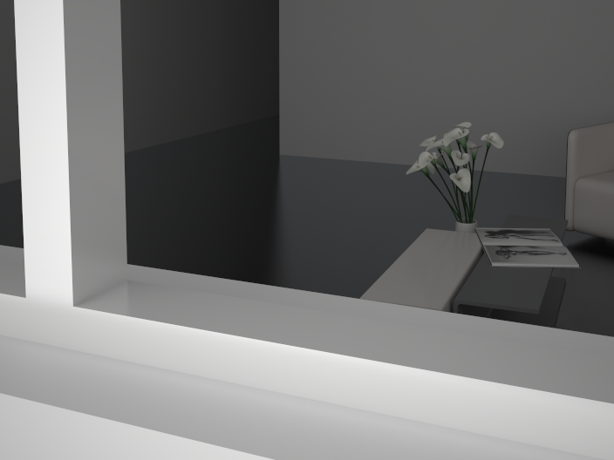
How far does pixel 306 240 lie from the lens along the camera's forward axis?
182 inches

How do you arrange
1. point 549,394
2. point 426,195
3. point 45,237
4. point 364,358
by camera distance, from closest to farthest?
point 549,394, point 364,358, point 45,237, point 426,195

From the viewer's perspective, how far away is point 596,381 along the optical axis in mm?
828

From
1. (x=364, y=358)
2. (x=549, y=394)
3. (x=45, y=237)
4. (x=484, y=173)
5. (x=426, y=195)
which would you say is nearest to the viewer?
(x=549, y=394)

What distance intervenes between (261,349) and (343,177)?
5416mm

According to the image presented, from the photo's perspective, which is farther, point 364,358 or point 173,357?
point 173,357

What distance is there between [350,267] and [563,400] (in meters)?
3.32

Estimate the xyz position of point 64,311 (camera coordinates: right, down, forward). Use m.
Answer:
(-0.32, 0.10, 1.07)

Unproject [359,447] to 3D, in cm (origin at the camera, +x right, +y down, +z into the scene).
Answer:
(6, 22, 83)

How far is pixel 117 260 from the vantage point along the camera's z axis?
1.13m

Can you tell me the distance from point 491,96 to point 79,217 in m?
5.72

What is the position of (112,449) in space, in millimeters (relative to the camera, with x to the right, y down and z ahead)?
(-356, 397, 1534)

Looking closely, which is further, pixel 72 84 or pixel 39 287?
pixel 39 287

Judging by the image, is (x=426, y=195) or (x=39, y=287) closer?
(x=39, y=287)

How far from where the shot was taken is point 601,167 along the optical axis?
181 inches

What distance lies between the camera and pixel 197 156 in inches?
287

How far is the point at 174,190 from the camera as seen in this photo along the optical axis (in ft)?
19.4

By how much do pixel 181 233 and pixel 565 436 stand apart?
4.11 m

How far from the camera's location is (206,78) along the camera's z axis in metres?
8.57

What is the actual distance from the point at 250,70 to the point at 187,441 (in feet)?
27.3

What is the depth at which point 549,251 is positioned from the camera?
3.24 metres

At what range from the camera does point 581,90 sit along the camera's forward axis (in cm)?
601

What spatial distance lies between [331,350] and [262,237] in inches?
149
